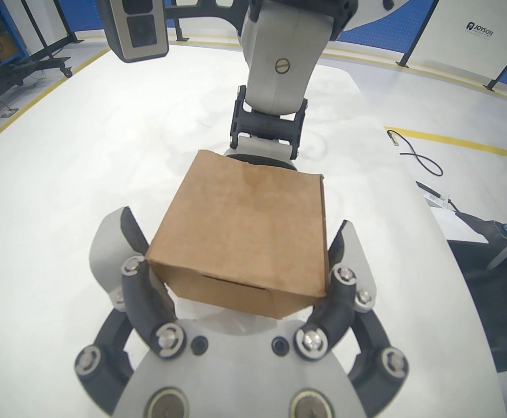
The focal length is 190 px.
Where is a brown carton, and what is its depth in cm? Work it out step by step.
Pixel: (240, 238)
Edge pixels: (164, 217), (327, 253)
Span in pixels = sqrt((327 - 164)^2 + (253 - 217)^2) = 167 px
True span: about 8.0 cm
Distance = focal length * true span / span in pixels = 190 * 8.0 / 167 = 9.1 cm
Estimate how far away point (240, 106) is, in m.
0.125
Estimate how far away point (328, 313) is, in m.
0.069
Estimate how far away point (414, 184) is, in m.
0.244
